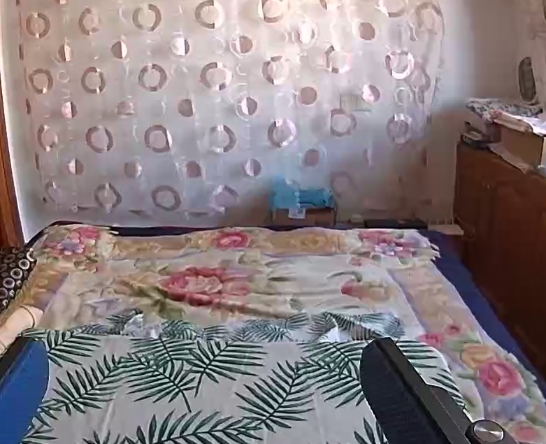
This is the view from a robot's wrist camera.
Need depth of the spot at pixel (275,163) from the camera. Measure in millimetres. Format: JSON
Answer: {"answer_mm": 2201}
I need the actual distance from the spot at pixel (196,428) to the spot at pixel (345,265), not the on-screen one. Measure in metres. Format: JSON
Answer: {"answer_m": 1.032}
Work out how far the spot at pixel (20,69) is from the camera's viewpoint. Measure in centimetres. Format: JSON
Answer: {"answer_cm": 196.9}
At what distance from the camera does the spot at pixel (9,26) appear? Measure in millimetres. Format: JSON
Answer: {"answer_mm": 1888}
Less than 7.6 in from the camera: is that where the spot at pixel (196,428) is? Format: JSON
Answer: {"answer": false}
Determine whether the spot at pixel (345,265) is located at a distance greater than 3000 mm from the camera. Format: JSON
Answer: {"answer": false}
